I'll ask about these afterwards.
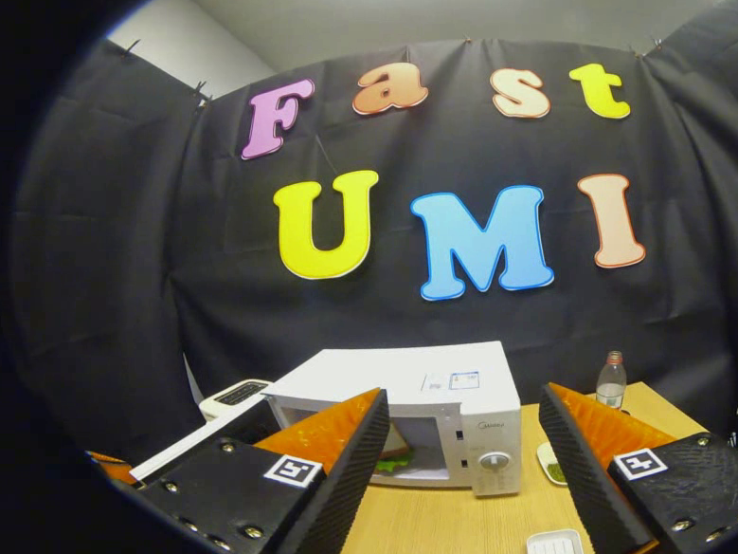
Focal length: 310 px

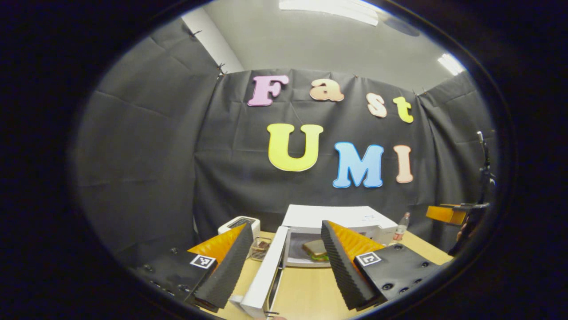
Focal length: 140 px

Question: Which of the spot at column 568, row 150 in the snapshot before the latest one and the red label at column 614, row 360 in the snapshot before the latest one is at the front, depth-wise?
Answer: red label at column 614, row 360 in the snapshot before the latest one

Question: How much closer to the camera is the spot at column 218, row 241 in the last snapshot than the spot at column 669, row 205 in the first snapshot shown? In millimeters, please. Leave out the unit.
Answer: 423

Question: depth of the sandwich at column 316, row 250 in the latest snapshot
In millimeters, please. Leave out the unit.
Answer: 487

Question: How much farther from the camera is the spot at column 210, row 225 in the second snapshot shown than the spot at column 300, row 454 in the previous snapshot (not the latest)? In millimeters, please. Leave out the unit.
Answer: 716

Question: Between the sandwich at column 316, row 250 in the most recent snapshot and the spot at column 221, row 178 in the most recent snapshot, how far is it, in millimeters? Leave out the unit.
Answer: 694

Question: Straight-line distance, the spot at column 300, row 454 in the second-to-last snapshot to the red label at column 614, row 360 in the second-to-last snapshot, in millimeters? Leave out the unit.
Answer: 618

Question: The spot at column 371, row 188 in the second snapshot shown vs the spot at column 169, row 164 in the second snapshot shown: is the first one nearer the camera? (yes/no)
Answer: No

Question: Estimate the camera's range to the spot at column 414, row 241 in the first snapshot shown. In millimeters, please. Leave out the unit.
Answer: 766

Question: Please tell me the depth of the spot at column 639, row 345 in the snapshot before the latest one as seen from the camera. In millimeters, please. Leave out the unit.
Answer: 568

